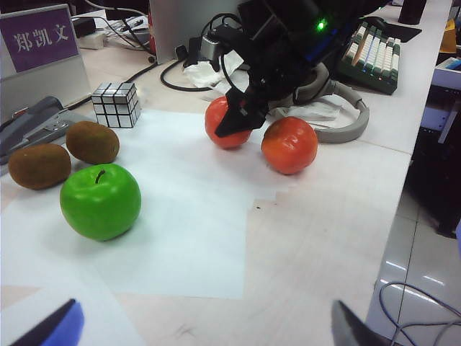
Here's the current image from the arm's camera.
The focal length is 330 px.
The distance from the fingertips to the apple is 26.5 cm.
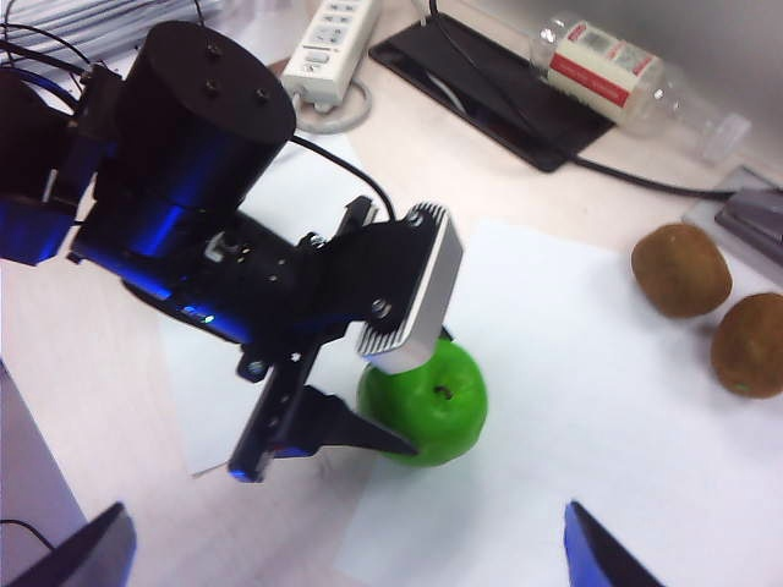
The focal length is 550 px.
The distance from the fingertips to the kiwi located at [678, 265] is 36.8 cm.
